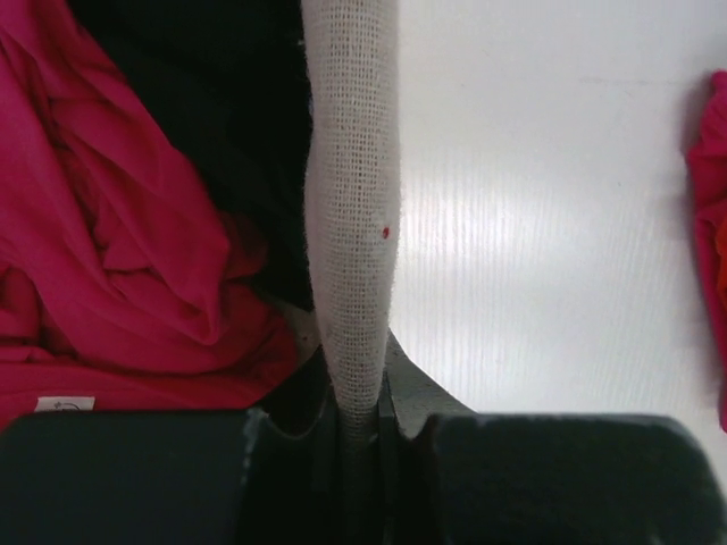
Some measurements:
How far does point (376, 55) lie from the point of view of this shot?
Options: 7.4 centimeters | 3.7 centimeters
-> 7.4 centimeters
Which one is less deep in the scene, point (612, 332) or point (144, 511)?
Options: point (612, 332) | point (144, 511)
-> point (144, 511)
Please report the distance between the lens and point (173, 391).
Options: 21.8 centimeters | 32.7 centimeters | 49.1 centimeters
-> 21.8 centimeters
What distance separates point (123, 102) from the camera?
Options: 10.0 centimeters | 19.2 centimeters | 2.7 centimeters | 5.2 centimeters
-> 19.2 centimeters
